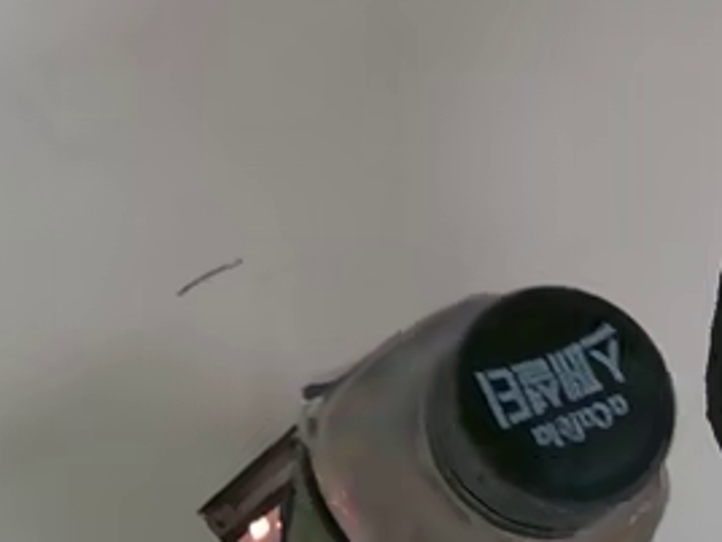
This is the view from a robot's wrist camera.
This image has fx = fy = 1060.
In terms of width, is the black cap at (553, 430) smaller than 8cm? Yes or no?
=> yes
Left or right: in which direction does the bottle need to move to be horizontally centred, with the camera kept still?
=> left
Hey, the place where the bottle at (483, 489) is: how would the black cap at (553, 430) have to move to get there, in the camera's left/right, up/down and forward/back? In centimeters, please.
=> left 1.1cm; down 1.0cm; forward 0.0cm
